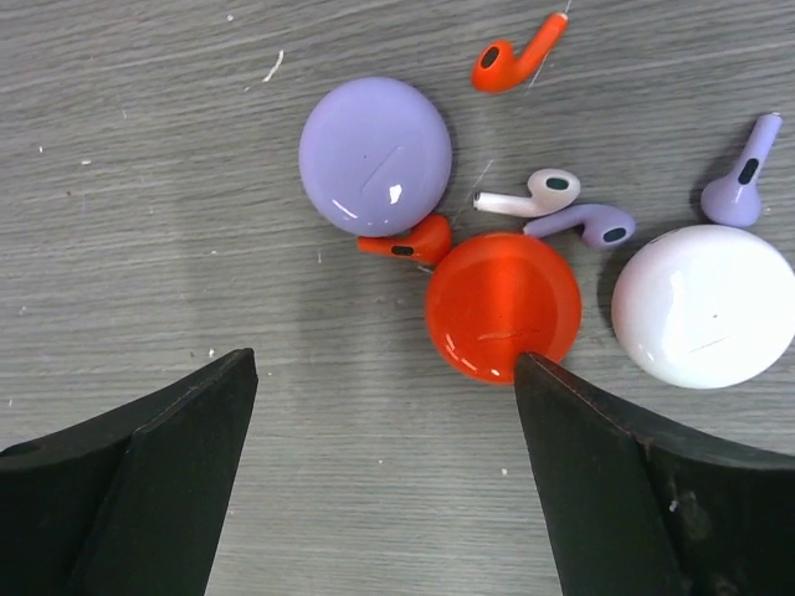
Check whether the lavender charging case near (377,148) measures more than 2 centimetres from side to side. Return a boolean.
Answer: True
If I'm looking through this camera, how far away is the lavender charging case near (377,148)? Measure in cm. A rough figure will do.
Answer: 15 centimetres
